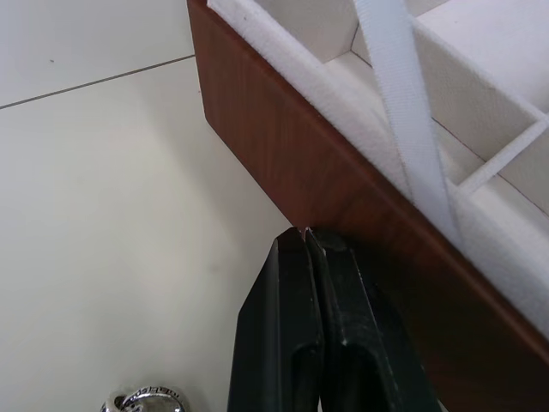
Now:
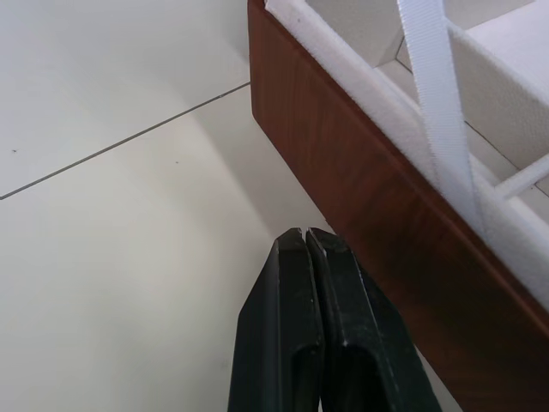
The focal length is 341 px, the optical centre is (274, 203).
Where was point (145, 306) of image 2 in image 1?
[156, 217]
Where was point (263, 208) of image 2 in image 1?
hidden
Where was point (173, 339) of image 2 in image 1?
[178, 248]
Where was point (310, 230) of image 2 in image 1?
on the gripper
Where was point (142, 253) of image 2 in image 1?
[161, 172]
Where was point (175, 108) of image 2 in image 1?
hidden
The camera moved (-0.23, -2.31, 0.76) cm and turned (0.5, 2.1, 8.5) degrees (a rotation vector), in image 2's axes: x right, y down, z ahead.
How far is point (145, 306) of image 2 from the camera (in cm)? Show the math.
Same point in image 1: (156, 217)
Lens distortion: small
Without the rotation = (156, 217) rotated by (-0.5, -2.1, -8.5) degrees = (145, 239)
Disparity in y = 239 − 306 = -67 px
Pixels from centre = 239 − 203 = 36 px
Depth = (focal length × move down − pixels from centre × move ahead) / disparity = (341 × (-2.31) − 36 × 0.76) / (-67) = (-787.71 − 27.36) / (-67) = -815.07 / (-67) = 12.2 cm
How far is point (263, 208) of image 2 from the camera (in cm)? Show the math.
Same point in image 1: hidden, so can't triangulate
Depth by eye ≈ 13.7 cm
